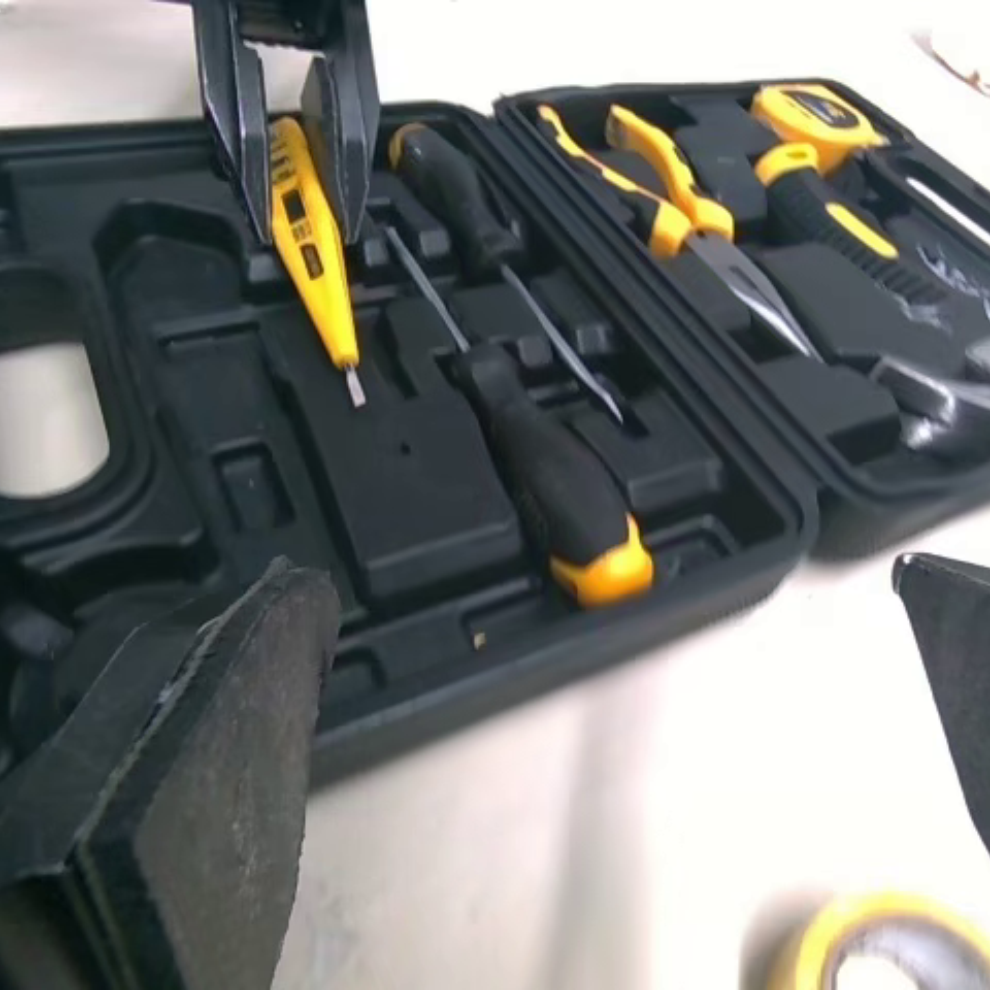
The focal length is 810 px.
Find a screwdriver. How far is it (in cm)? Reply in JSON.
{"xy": [434, 166], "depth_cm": 27.9}
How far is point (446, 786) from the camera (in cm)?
16.7
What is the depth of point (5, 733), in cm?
14.7
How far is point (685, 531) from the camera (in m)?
0.21
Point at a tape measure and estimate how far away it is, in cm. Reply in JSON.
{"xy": [925, 939], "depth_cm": 14.9}
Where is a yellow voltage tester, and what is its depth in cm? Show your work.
Location: (306, 232)
Endpoints: (290, 273), (344, 253)
Size in the image = √((344 - 290)² + (273 - 253)²) = 58 px
Actual size ≈ 1.6 cm
Distance = focal length · actual size / size in the image = 810 · 1.6 / 58 = 22.3 cm
